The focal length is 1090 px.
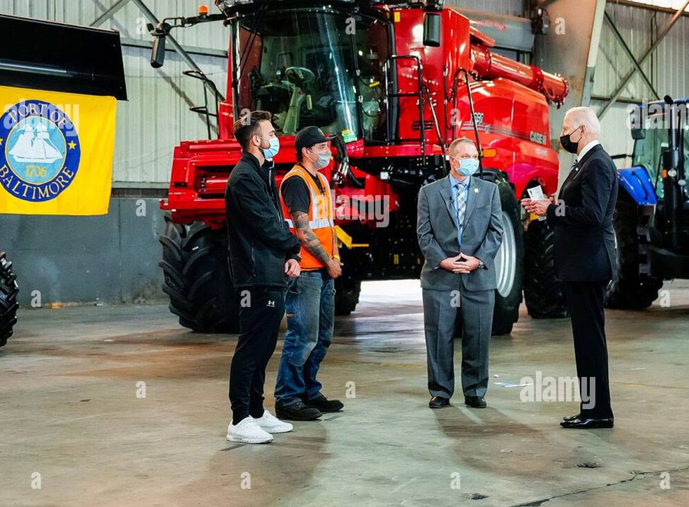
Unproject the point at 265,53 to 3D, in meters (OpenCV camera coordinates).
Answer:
(-0.74, -1.88, 10.23)

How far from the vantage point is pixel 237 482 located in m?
4.70

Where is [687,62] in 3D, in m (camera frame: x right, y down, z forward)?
(8.18, -4.55, 25.87)

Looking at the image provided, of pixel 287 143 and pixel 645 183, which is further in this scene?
pixel 645 183

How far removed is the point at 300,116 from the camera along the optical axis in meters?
9.97

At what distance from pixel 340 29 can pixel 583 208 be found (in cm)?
480

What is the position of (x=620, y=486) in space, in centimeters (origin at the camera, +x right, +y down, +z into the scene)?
(115, 97, 455)

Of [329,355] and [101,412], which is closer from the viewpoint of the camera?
[101,412]

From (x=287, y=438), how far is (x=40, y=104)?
23.6 ft

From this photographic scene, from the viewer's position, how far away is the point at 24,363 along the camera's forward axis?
9020 mm

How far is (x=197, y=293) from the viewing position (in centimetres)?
1091

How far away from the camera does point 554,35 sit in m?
22.2

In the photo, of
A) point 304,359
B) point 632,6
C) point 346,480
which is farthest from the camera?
point 632,6

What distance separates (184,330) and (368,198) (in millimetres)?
2864

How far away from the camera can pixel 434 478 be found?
4.72m

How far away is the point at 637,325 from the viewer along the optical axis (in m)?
12.1

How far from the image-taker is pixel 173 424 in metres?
6.13

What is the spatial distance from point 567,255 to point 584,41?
1650 centimetres

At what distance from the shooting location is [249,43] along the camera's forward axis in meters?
10.3

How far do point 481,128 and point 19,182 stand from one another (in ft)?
16.3

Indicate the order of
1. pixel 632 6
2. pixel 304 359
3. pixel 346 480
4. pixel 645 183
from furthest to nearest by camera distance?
1. pixel 632 6
2. pixel 645 183
3. pixel 304 359
4. pixel 346 480

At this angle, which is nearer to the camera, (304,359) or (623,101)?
(304,359)

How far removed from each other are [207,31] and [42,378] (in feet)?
33.9
